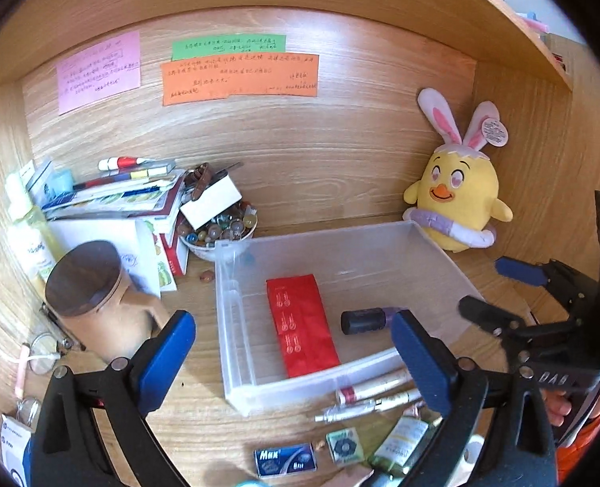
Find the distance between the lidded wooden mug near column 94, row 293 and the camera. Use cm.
13.7
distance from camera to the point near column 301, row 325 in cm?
24.2
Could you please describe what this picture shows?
Black gripper arms with blue pads reach toward a cluttered wooden desk nook holding a clear plastic bin with a red packet and a dark cylindrical item inside, surrounded by a mug, stationery, small packets and a yellow plush toy.
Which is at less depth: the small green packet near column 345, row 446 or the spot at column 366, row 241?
small green packet near column 345, row 446
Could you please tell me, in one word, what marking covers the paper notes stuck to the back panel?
Handwriting
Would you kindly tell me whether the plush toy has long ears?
Yes, the plush toy has long ears.
